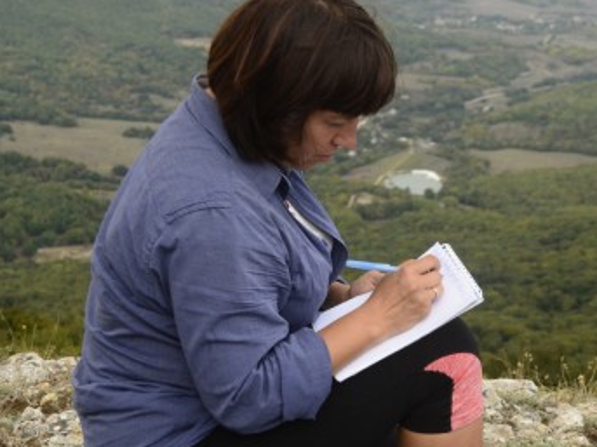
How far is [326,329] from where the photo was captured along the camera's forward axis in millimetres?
2554

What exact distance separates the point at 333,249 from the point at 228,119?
0.55 metres

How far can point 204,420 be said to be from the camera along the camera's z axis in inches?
104

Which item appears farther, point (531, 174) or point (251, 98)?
point (531, 174)

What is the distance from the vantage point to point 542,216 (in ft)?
195

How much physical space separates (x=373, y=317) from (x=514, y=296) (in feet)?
135

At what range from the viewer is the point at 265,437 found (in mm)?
2594

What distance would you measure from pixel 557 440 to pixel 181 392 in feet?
8.06

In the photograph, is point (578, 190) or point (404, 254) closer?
point (404, 254)

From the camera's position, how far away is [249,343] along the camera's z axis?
236 cm

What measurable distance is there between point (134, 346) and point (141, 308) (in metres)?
0.14

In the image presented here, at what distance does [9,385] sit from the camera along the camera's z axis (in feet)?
17.1

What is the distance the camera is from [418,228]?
62.8 meters

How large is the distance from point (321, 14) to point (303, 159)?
1.30ft

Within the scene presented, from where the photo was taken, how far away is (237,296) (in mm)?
2337

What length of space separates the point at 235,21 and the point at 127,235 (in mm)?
602

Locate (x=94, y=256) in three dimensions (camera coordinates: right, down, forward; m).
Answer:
(-0.55, 0.10, 2.70)

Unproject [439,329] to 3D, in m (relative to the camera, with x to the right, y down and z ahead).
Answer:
(0.40, 0.30, 2.66)

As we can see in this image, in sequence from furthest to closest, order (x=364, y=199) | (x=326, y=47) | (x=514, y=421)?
(x=364, y=199), (x=514, y=421), (x=326, y=47)

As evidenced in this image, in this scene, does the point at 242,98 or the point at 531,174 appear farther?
the point at 531,174

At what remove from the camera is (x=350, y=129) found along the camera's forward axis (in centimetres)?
262

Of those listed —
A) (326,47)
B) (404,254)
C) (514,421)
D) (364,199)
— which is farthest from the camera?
(364,199)

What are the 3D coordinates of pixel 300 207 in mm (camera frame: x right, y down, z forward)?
(8, -43, 2731)
